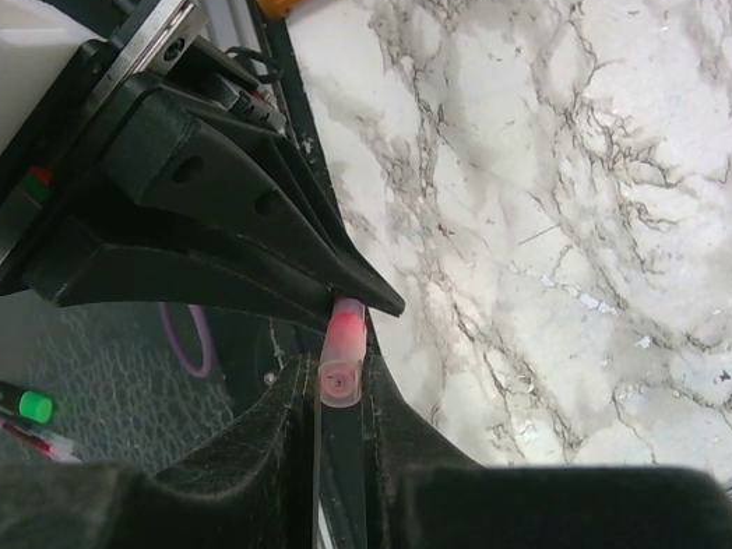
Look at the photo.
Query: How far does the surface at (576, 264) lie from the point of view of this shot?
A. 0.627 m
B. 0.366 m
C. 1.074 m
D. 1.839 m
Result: B
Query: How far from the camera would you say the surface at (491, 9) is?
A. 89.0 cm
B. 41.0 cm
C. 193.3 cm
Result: B
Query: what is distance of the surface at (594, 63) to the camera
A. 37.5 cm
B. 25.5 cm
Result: A
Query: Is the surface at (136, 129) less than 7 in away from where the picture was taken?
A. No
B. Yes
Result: B
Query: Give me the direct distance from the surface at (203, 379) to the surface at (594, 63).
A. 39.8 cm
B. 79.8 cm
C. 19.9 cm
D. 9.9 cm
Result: A
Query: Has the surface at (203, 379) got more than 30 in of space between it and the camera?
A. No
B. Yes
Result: A
